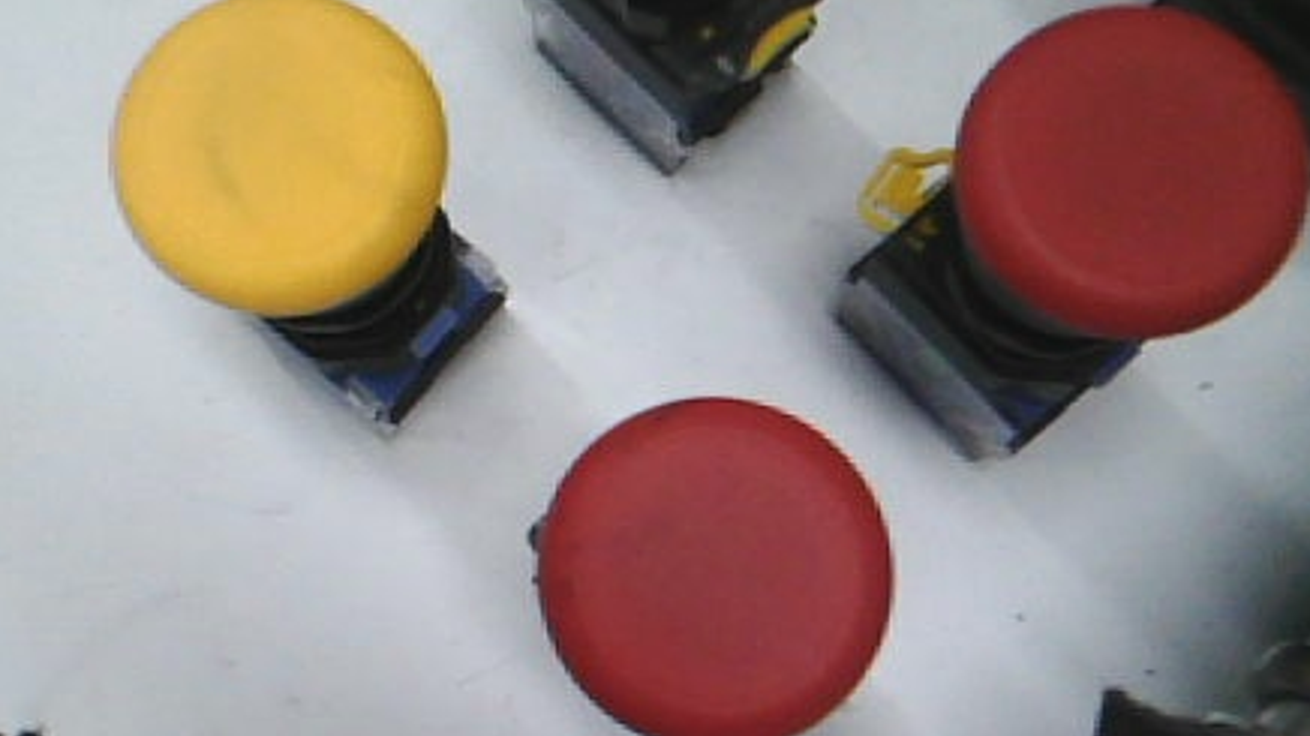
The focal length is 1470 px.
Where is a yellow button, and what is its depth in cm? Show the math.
Location: (280, 121)
Edge pixels: (115, 154), (446, 154)
Apparent size = 446 − 115 = 331 px
Physical size ≈ 3.7 cm
Distance from the camera = focal length × physical size ÷ apparent size = 1470 × 3.7 ÷ 331 = 16.4 cm
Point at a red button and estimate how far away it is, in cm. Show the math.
Location: (716, 551)
Edge pixels: (539, 576), (890, 576)
Apparent size = 890 − 539 = 351 px
Physical size ≈ 3.7 cm
Distance from the camera = focal length × physical size ÷ apparent size = 1470 × 3.7 ÷ 351 = 15.5 cm
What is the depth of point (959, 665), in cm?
22.4
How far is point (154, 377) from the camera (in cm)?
23.4
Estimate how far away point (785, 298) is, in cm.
23.4
